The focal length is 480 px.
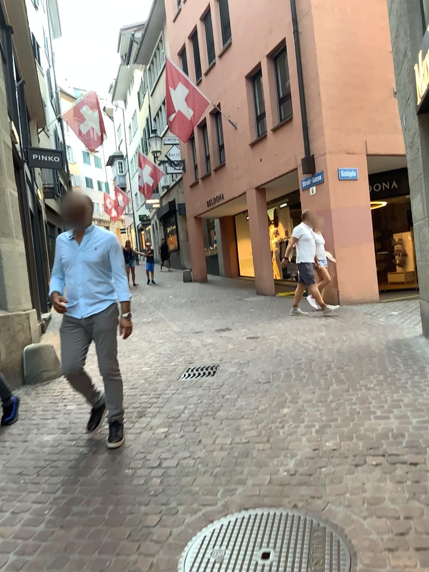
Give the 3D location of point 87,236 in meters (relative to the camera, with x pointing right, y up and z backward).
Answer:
(-0.92, 0.31, -3.48)

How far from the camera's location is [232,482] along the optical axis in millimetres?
2602

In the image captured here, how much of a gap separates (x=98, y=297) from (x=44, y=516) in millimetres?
1449

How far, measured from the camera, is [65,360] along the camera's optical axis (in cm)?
351

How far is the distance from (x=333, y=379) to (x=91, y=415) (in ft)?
6.70

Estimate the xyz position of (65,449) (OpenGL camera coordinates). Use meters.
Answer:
(-1.04, -1.18, -3.32)

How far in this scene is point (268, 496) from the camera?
7.95 ft

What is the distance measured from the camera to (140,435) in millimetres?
3430

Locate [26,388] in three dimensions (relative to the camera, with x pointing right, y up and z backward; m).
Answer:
(-1.87, -1.09, -4.76)

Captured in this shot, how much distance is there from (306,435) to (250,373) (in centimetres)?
162

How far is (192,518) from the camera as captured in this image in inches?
90.7

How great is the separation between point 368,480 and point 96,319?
6.73 ft

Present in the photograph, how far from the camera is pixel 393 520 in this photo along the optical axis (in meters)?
2.09

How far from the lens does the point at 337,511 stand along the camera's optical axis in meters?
2.21

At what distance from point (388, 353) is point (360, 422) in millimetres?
1838

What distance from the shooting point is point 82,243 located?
11.4 feet

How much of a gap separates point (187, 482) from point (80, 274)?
5.28 ft

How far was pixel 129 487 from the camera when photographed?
2.70m
